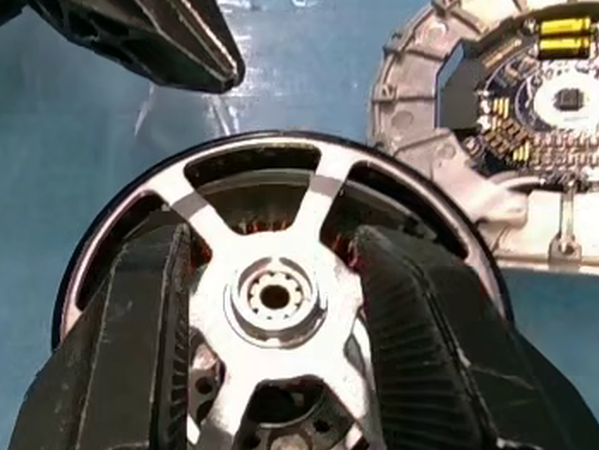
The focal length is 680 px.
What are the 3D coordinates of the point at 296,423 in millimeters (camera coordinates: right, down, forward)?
(-1, 38, 132)

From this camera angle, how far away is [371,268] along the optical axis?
0.10 metres

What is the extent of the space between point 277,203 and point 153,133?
0.264 ft

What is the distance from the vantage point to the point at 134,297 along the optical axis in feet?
0.25

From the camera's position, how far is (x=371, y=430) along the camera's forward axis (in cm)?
11.9

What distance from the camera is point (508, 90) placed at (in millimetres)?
173

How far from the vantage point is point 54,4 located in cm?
14.9

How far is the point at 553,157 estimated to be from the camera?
0.535 ft

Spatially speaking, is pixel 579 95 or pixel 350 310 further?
pixel 579 95

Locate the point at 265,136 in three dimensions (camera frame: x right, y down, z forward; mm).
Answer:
(-8, -19, 147)

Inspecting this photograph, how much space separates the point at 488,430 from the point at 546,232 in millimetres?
97

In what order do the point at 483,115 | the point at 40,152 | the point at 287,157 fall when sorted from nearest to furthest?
1. the point at 287,157
2. the point at 483,115
3. the point at 40,152

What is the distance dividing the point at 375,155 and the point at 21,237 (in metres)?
0.11

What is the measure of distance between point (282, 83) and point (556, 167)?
9.7 centimetres

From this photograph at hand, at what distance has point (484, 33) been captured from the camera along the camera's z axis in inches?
7.01

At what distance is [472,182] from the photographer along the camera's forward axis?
0.16m

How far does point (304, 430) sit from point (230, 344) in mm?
21

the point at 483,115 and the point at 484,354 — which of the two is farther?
the point at 483,115

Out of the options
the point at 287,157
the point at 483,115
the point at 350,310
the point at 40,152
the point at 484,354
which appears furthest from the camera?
the point at 40,152

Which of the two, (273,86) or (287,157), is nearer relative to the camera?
(287,157)

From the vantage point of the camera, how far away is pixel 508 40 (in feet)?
0.59

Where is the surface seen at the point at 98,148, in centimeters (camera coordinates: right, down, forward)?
(-6.4, -2.4, 21.0)
